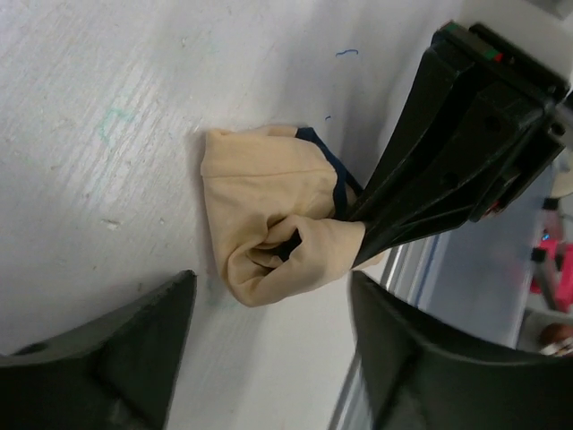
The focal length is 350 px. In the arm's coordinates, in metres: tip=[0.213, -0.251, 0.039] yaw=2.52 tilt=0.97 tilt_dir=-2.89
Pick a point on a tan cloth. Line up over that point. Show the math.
Tan cloth: pixel (269, 179)
Spot straight below the gripper: (248, 266)
Gap right in the image ≈ 0.013 m
Gap up in the image ≈ 0.039 m
Image right, in the arm's axes = (cos(yaw), sin(yaw)) = (cos(2.52), sin(2.52)) = (-0.813, 0.582)
Image up, in the arm's axes = (-sin(yaw), cos(yaw)) = (-0.582, -0.813)
Move = gap right × image right + gap up × image up = 0.013 × (-0.813, 0.582) + 0.039 × (-0.582, -0.813) = (-0.033, -0.024) m
Goal = tip + move = (0.213, -0.251) + (-0.033, -0.024) = (0.180, -0.275) m
Distance to move = √((-0.033)² + (-0.024)²) = 0.041 m
Lined up to begin with (within 0.02 m)? 0.041 ≥ 0.02, so no
